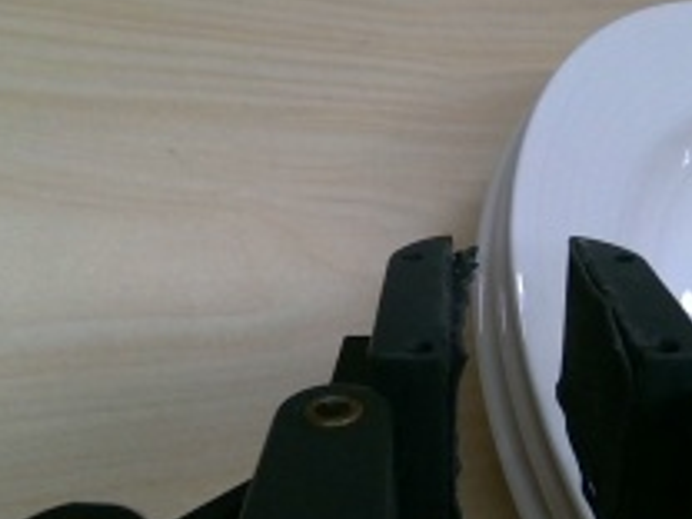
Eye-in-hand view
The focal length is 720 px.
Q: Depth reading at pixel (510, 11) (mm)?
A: Roughly 247 millimeters.
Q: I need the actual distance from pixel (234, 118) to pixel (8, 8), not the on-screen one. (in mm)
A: Roughly 61 millimeters.
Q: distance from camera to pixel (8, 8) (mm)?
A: Roughly 196 millimeters.
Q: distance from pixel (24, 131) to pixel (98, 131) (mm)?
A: Roughly 16 millimeters.
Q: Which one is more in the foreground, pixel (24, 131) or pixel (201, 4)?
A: Pixel (24, 131).
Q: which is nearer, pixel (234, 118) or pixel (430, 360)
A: Pixel (430, 360).
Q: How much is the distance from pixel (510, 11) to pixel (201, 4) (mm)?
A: Roughly 104 millimeters.
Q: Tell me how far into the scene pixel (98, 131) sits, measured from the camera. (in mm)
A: Roughly 186 millimeters.
